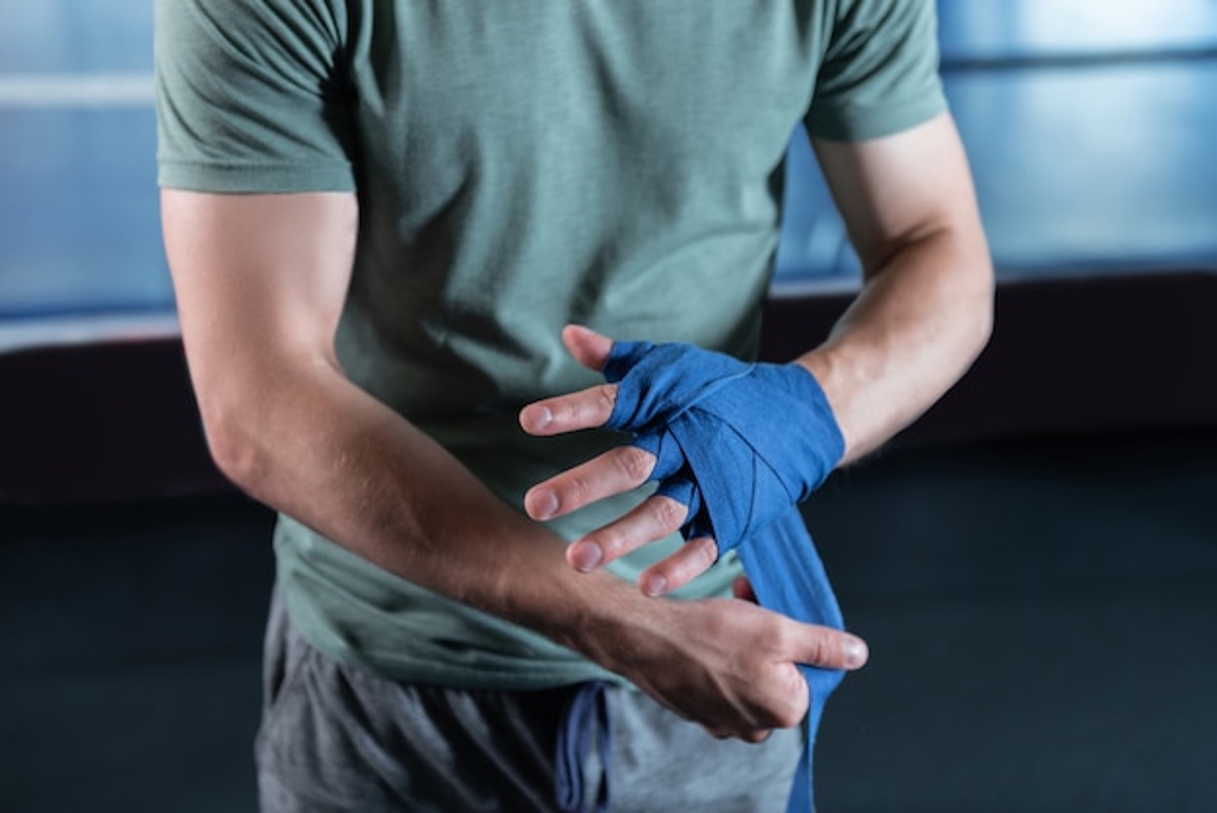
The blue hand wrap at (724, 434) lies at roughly 52.3 inches from the camera.
